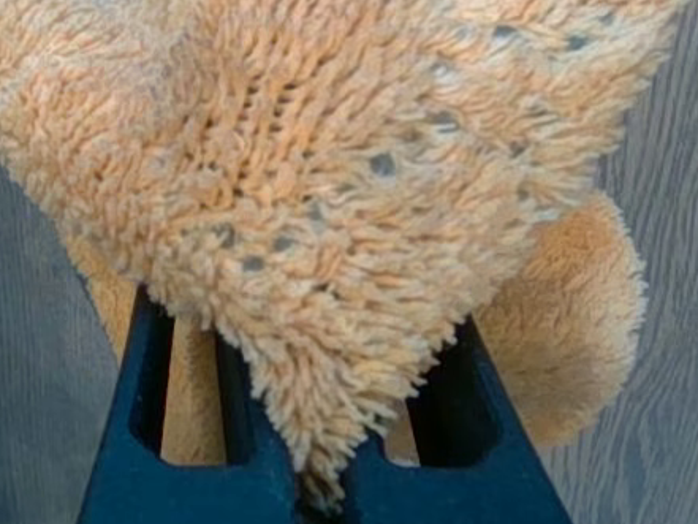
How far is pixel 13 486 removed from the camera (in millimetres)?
503

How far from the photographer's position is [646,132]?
443 millimetres

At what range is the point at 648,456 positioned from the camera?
531 millimetres

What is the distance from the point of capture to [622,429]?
0.52 m

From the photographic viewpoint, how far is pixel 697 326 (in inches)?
19.50

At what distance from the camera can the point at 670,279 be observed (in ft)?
1.58
